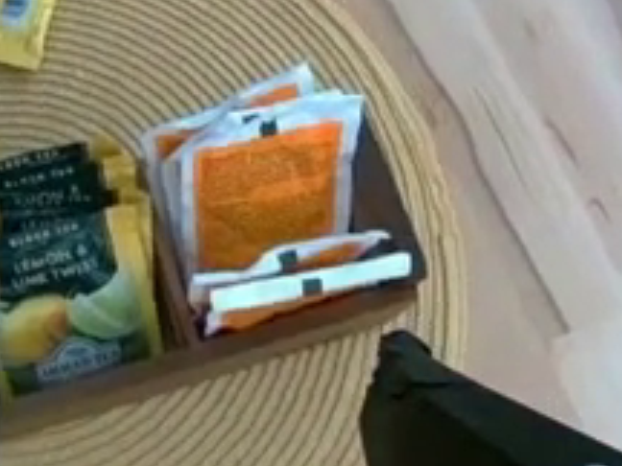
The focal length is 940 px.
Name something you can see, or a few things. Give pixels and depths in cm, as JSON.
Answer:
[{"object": "tray", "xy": [349, 314], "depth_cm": 32.7}]

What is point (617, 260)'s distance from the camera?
421 mm

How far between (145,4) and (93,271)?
150mm

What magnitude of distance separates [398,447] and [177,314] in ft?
0.76

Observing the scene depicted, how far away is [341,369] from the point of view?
382mm

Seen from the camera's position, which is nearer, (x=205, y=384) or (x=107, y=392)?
(x=107, y=392)

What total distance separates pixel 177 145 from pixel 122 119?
91 millimetres

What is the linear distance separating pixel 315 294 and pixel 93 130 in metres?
0.14

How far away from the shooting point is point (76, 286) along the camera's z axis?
0.32 meters

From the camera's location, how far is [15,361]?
32.8cm

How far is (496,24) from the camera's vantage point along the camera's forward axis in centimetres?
44.7

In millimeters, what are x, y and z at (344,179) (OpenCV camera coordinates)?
(10, -19, 340)

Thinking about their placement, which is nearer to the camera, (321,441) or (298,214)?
(298,214)

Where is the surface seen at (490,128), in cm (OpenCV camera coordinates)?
(7.4, -4.5, 43.0)

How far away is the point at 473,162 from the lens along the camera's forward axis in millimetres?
423

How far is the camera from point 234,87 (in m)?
0.41

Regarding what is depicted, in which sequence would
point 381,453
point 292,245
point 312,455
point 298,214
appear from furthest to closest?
point 312,455 → point 298,214 → point 292,245 → point 381,453

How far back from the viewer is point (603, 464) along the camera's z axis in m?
0.08
